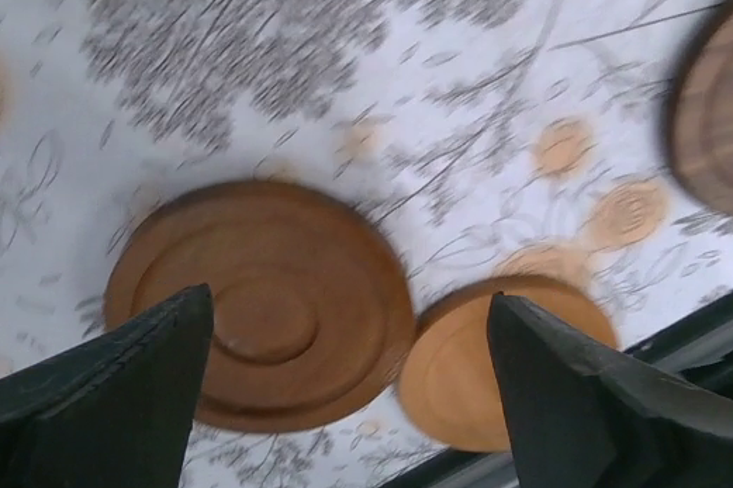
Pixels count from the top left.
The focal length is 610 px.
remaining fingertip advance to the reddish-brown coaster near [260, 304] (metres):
0.04
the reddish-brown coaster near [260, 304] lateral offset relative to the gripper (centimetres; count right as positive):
-3
